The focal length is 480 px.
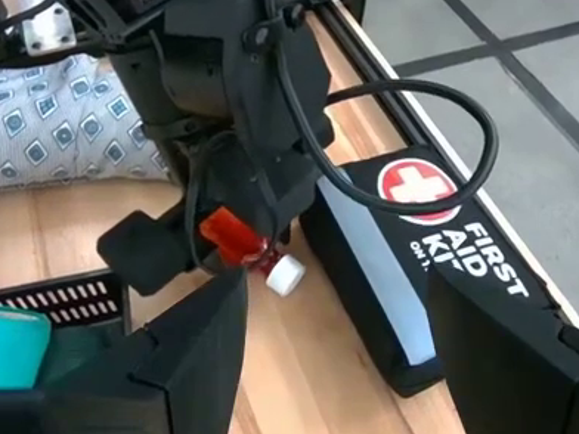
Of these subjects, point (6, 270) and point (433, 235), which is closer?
point (433, 235)

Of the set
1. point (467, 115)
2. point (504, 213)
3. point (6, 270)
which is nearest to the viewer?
point (6, 270)

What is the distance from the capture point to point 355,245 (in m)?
0.348

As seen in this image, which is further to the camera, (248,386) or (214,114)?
(248,386)

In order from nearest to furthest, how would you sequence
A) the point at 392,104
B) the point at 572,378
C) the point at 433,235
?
the point at 572,378, the point at 433,235, the point at 392,104

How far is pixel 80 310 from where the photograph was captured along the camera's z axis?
359 mm

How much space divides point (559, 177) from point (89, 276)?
1620 mm

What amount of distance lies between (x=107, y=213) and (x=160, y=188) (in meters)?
0.051

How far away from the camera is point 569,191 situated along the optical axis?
5.073 feet

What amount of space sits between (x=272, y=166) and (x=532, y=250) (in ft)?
4.510

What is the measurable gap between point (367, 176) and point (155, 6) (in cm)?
20.6

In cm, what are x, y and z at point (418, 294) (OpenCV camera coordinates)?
(8.8, 5.3, 32.5)

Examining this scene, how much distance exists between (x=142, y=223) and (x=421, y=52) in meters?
1.840

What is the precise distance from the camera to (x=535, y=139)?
5.462ft

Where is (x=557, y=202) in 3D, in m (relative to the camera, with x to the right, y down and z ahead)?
(0.866, -0.046, 1.519)

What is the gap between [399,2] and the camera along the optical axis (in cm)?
208.8

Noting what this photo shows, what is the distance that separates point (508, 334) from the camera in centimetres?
7.2

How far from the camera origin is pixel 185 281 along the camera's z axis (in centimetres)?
40.2

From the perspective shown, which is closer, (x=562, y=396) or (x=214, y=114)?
(x=562, y=396)

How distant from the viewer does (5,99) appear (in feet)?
1.299

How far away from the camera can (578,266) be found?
1.394m

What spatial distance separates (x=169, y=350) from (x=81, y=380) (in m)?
0.012

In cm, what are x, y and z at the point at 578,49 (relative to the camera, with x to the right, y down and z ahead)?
(120.3, -69.8, 194.2)
